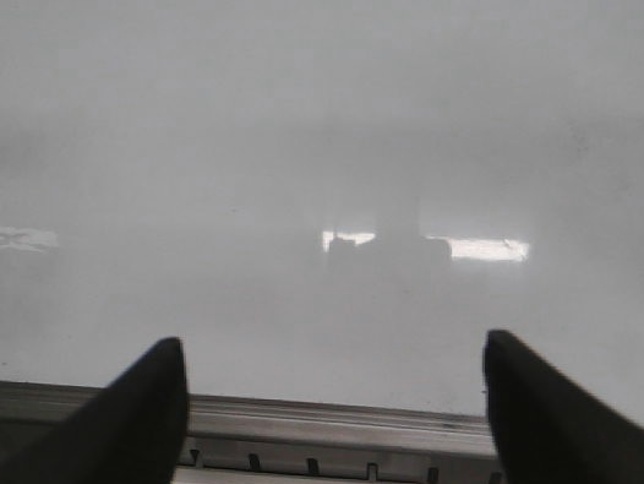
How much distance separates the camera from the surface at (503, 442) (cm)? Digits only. 10.3
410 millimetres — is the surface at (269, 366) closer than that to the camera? Yep
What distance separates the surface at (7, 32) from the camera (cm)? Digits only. 30.1
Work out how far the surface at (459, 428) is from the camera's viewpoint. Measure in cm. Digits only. 28.5
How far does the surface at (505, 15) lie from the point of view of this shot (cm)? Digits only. 27.0
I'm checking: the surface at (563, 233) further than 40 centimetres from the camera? Nope
